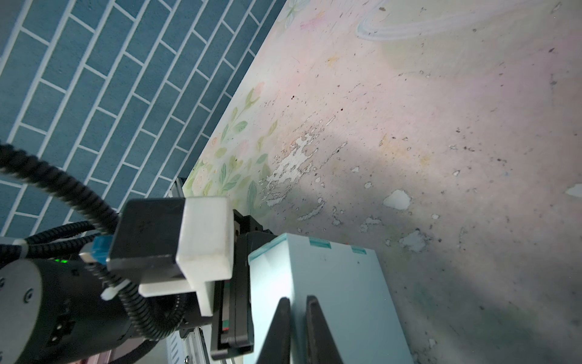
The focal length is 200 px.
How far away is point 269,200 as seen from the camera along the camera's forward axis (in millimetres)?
298

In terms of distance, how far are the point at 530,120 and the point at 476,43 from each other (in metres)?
0.086

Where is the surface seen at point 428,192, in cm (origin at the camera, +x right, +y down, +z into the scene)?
(10.9, 0.2, 17.0)

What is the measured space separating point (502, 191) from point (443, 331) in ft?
0.321

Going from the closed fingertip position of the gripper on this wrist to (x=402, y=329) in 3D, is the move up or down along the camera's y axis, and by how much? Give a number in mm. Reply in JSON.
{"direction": "down", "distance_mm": 46}

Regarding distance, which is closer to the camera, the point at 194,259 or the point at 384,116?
the point at 194,259

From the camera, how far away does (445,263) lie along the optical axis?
14.8 centimetres

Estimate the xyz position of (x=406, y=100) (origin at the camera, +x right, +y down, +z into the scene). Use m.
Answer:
(0.113, -0.086, 0.209)

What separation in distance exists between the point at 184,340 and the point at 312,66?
1.486ft

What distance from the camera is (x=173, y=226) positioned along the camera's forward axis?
89mm

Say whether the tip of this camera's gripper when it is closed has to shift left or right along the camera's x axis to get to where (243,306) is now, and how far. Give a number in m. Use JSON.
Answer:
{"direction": "left", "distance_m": 0.033}

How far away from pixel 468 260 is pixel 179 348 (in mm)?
396

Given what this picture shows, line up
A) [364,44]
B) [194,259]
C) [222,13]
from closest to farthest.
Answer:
[194,259]
[364,44]
[222,13]

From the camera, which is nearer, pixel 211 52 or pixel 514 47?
pixel 514 47

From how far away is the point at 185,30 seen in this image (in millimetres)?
470

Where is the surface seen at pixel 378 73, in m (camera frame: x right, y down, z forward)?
(0.098, -0.131, 0.244)

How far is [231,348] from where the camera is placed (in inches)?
5.01

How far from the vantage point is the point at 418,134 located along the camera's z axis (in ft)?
0.624

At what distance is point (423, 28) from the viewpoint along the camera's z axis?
22.4cm

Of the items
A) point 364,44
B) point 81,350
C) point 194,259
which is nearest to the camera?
point 194,259

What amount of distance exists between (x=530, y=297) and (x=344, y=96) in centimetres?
24.0

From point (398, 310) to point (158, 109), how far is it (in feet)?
1.996

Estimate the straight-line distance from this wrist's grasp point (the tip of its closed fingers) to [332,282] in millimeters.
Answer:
37

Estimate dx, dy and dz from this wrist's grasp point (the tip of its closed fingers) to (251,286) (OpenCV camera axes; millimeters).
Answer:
(-27, 6, 35)

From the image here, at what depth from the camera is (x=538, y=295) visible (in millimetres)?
117

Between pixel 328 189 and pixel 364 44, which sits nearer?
pixel 328 189

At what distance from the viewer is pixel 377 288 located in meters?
0.154
